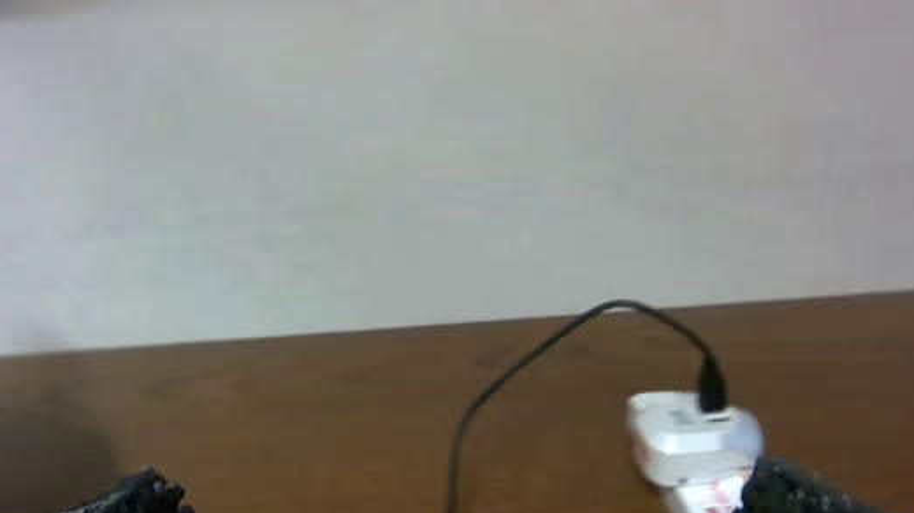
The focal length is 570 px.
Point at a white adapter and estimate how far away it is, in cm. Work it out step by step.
Position in the image: (696, 447)
Endpoints: (633, 439), (761, 439)
Apparent size = 761 - 633 = 128 px
Actual size ≈ 7.2 cm
Depth = focal length · actual size / apparent size = 570 · 7.2 / 128 = 32.1 cm
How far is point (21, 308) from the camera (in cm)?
65.4
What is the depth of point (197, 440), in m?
0.479
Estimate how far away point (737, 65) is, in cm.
53.1
